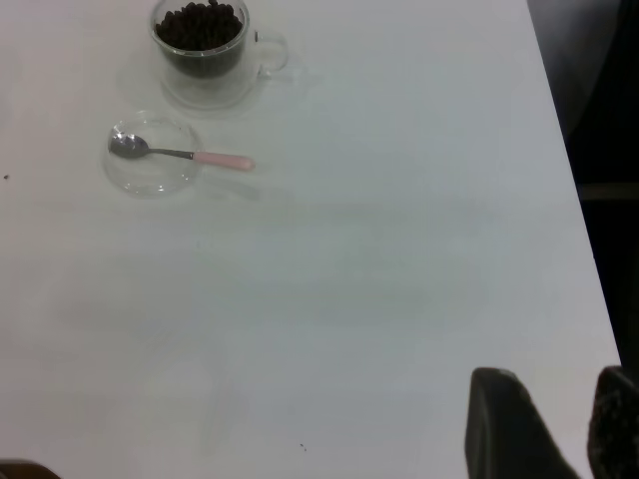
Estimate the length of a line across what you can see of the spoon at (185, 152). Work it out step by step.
Actual size: about 13.1 cm
Opposite edges: (109, 143), (252, 161)
Size in the image = sqrt((252 - 109)^2 + (161 - 143)^2) = 144 px
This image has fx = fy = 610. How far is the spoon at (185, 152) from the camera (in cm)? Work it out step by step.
Distance = focal length * actual size / size in the image = 610 * 13.1 / 144 = 55.5 cm
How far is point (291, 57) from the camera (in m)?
0.613
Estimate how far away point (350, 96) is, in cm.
59.3
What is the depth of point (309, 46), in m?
0.622
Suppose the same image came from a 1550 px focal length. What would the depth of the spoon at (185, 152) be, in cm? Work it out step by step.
Distance = focal length * actual size / size in the image = 1550 * 13.1 / 144 = 141.0 cm
